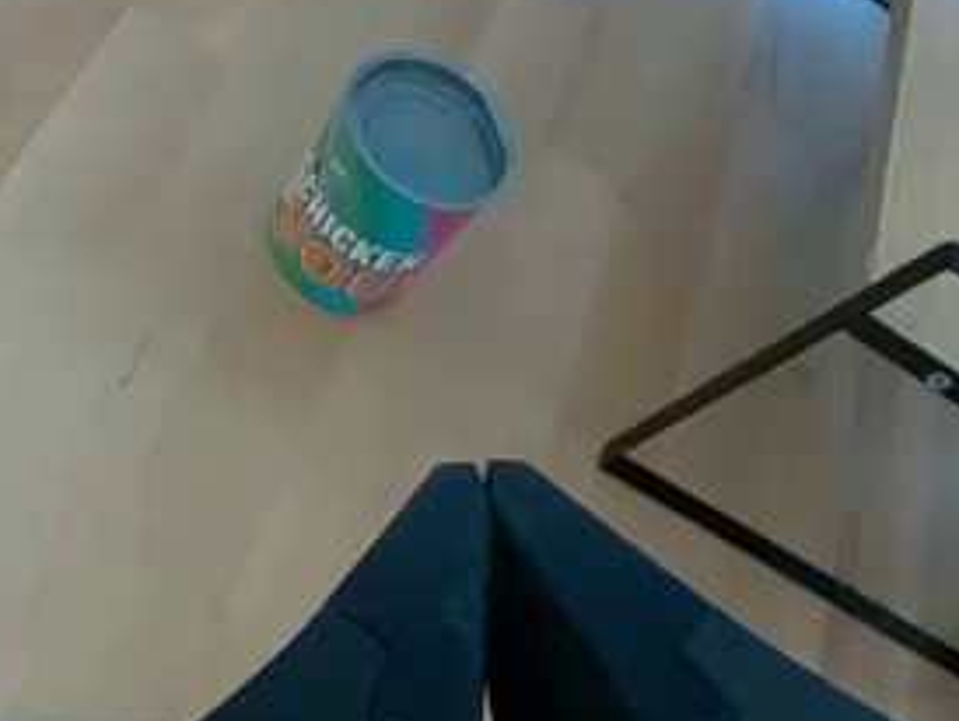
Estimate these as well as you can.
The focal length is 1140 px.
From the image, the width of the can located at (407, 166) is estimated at 6 centimeters.
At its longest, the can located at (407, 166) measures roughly 10 centimeters.
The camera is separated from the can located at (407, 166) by 39 centimeters.
